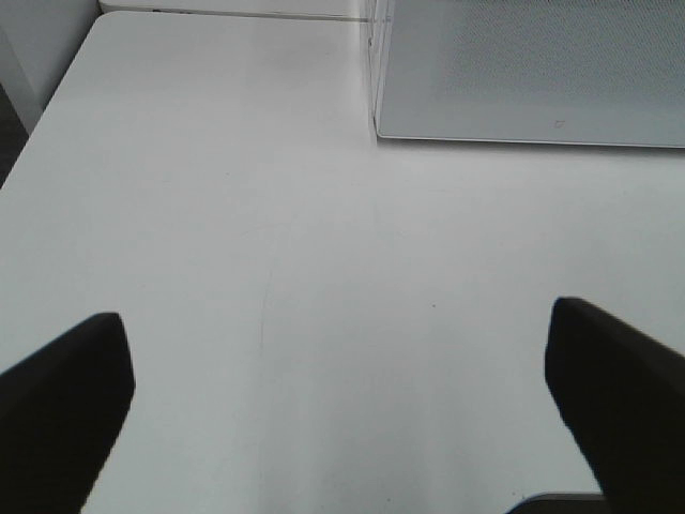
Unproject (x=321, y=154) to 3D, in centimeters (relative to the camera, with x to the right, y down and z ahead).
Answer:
(-1.9, -7.9, 53.2)

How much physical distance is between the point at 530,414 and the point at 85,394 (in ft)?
1.106

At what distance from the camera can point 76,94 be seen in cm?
57.6

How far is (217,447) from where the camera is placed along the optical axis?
13.58 inches

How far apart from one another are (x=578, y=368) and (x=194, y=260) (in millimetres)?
371

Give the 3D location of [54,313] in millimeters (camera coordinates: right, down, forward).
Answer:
(-216, 60, 403)

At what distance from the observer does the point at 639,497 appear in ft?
0.304

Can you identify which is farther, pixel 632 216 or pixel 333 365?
pixel 632 216

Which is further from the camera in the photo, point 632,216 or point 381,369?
point 632,216

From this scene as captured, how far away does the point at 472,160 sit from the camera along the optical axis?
53.6cm

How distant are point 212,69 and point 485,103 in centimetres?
31.7

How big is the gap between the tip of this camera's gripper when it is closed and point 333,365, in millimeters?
272

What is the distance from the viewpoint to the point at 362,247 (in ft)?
1.501

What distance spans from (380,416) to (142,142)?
1.162 feet

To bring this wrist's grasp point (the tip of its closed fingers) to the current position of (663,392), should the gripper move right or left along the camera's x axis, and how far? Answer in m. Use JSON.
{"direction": "right", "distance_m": 0.052}

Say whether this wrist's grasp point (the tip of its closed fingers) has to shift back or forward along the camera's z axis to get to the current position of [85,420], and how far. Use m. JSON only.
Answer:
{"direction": "back", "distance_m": 0.021}

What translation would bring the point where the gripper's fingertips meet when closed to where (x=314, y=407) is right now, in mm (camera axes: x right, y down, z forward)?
(-18, 88, 244)

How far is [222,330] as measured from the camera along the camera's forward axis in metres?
0.400

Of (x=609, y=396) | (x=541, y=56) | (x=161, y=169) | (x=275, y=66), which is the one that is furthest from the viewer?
(x=275, y=66)

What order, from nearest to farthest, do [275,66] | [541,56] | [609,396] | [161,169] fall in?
[609,396] < [541,56] < [161,169] < [275,66]

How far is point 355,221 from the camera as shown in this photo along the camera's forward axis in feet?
1.565

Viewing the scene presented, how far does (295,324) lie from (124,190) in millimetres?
214

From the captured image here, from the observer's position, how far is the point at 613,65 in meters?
0.471

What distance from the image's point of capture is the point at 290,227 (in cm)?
46.8

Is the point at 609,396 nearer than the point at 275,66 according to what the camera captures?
Yes

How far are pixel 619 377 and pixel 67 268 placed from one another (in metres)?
0.428

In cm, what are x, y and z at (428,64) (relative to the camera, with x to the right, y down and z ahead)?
(7.7, -14.8, 46.5)
